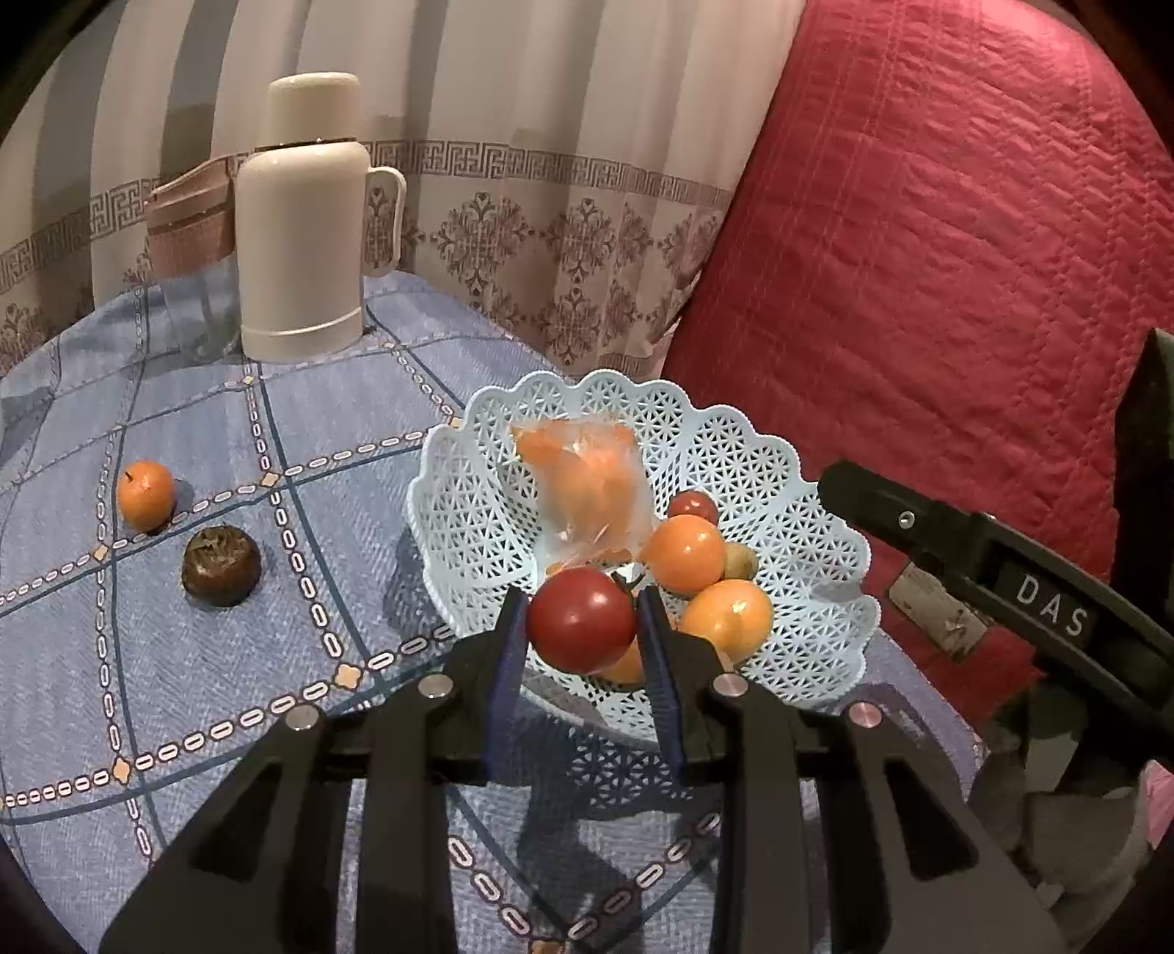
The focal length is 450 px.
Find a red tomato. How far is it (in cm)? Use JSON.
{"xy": [580, 618], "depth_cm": 11.0}
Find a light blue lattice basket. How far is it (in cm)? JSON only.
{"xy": [771, 456], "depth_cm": 25.6}
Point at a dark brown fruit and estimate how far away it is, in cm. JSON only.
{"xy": [221, 566], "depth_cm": 15.1}
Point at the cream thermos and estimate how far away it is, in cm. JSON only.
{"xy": [301, 228], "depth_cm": 25.4}
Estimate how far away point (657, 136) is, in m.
0.64
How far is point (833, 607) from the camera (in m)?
0.19
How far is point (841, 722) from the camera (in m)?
0.06
